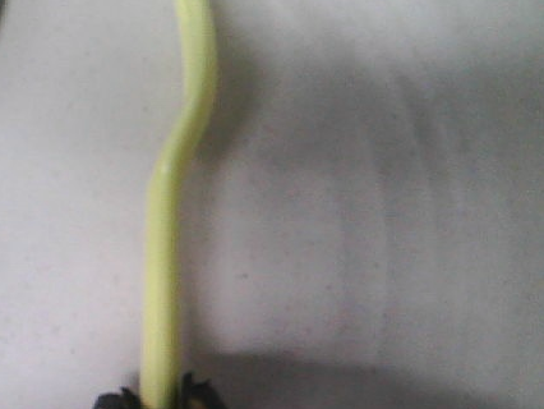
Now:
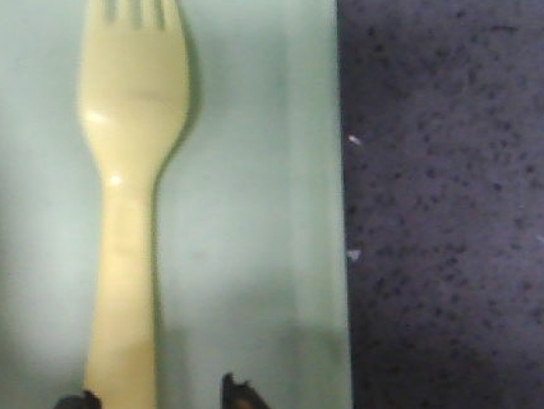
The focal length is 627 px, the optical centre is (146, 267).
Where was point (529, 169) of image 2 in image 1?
out of view
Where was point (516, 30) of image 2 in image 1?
out of view
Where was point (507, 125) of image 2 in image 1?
out of view
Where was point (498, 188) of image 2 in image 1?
out of view
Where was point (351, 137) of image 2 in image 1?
out of view
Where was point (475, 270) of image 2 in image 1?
out of view
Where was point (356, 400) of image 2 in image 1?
out of view
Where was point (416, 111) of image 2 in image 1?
out of view
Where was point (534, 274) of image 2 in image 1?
out of view
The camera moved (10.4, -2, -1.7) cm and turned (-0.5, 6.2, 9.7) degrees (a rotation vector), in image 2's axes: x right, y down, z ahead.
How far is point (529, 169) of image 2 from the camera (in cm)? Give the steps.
Same point in image 1: out of view, so can't triangulate
Estimated depth ≈ 15.4 cm
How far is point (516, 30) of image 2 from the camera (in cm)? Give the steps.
Same point in image 1: out of view, so can't triangulate
Estimated depth ≈ 15.5 cm
